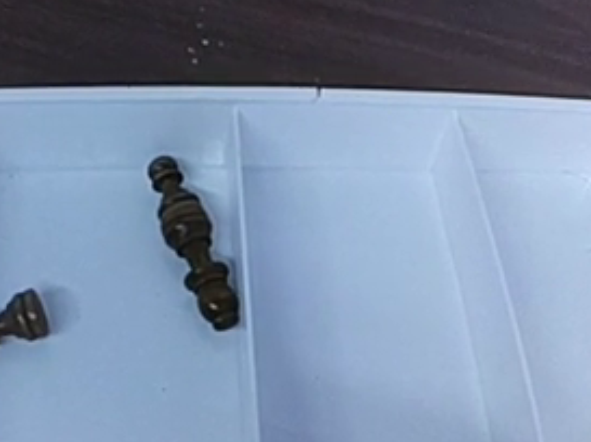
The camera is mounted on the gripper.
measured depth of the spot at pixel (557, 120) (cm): 27.2
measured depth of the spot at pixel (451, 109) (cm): 26.3
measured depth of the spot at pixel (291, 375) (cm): 23.0
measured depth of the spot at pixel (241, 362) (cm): 22.7
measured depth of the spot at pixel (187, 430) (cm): 21.6
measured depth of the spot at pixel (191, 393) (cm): 22.2
